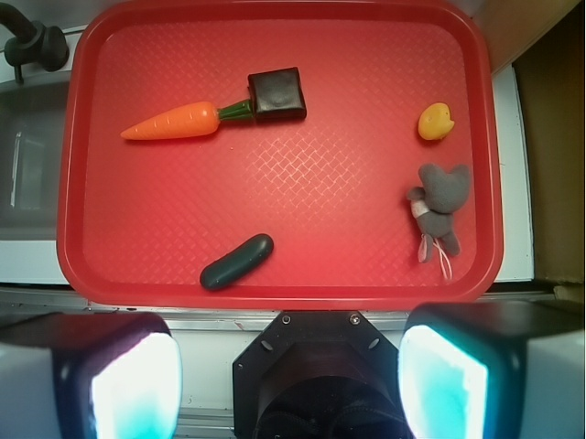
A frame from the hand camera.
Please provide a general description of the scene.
A rectangular tray holding a few small toy-like objects is seen from above, with the objects spread out and plenty of empty space between them. Part of a toy-like sink and tap is visible to the left. Parts of a dark gripper with brightly lit sides appear along the bottom edge.
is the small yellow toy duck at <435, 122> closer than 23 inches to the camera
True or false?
true
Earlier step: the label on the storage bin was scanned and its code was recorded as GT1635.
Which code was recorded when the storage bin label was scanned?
The recorded code was GT1635.
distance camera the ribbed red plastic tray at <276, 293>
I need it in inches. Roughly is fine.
~11 inches
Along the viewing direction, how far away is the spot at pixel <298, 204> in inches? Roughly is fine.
~12 inches
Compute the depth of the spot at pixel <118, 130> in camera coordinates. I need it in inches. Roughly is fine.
~12 inches
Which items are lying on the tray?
Carrot, dark square block, small yellow object, grey plush animal, dark green oblong object
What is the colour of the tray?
Red
